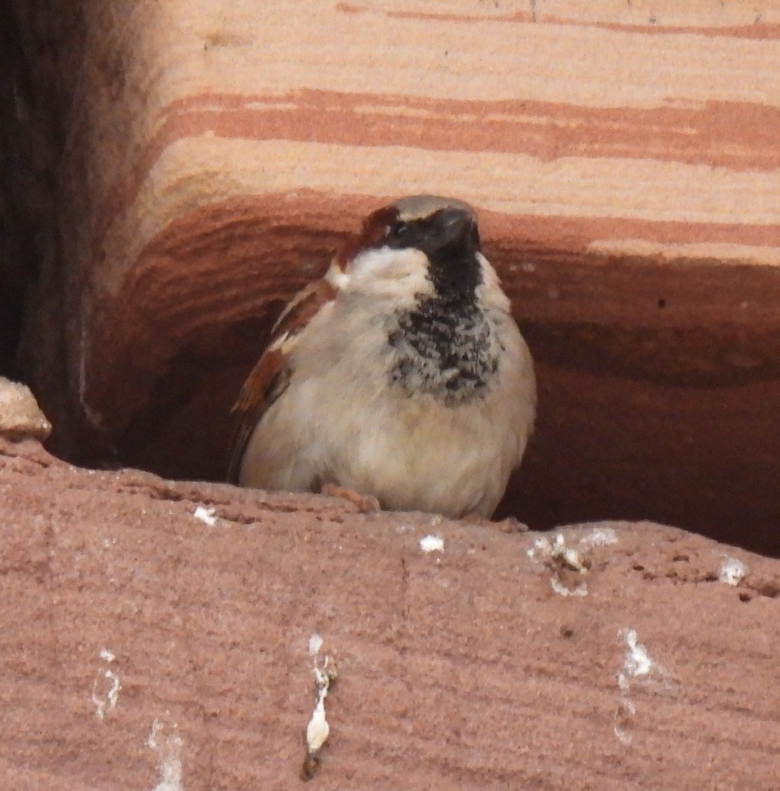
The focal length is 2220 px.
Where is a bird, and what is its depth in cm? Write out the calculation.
Location: (394, 372)
Endpoints: (320, 491), (477, 223)
Span in the image = √((477 − 320)² + (491 − 223)²) = 311 px
Physical span ≈ 7.7 cm
Depth = focal length × physical span ÷ span in the image = 2220 × 7.7 ÷ 311 = 55.0 cm
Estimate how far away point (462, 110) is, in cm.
54.8
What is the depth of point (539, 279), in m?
0.551
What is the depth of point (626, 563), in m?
0.484
